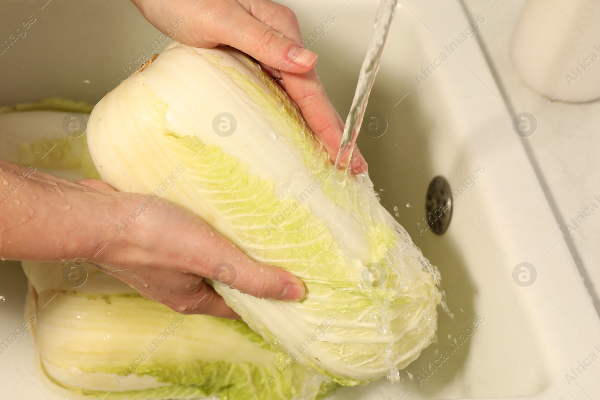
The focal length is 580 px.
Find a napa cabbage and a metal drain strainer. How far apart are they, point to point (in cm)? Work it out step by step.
Napa cabbage: at (272, 207), depth ≈ 36.2 cm
Metal drain strainer: at (438, 205), depth ≈ 50.6 cm
Offset in the image plane ≈ 13.8 cm
Depth offset = 50.6 - 36.2 = 14.4 cm
Distance = √(offset in the image plane² + depth offset²) = √(13.8² + 14.4²) = 19.9 cm
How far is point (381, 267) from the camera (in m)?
0.38
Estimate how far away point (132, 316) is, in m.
0.47
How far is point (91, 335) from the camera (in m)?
0.46
